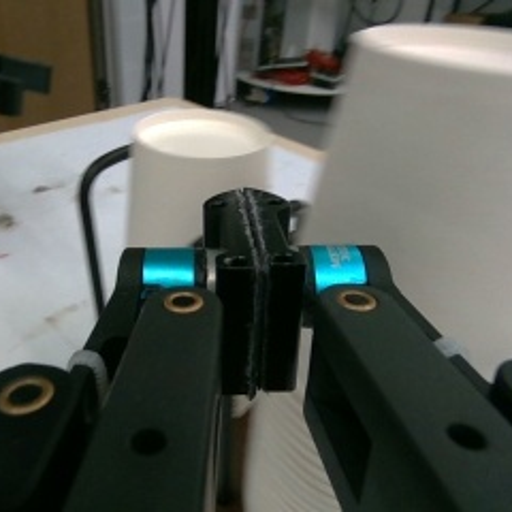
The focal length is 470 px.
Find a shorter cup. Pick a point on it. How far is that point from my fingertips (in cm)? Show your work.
Where the fingertips would meet: at (241, 282), depth ≈ 11.2 cm
Shorter cup: at (201, 178), depth ≈ 17.3 cm
Forward = object depth - fingertip depth = 17.3 - 11.2 = 6.1 cm
Right of the fingertips ≈ -1.0 cm
Down from the fingertips ≈ -3.5 cm
Distance = √(forward² + right² + down²) = √(6.1² + (-1.0)² + (-3.5)²) = 7.1 cm
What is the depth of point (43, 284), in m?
0.339
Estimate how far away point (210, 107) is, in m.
1.570
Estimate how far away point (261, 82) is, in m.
2.927
